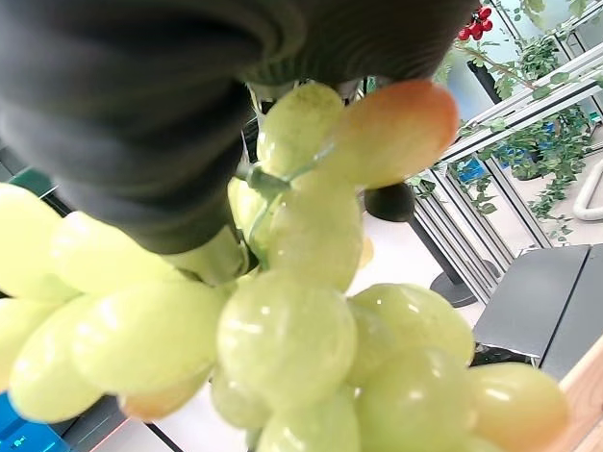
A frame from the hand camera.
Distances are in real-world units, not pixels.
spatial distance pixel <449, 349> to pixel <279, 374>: 2.1 inches
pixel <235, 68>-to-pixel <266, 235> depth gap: 0.9 inches
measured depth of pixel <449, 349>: 3.3 inches
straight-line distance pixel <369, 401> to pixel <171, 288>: 2.0 inches
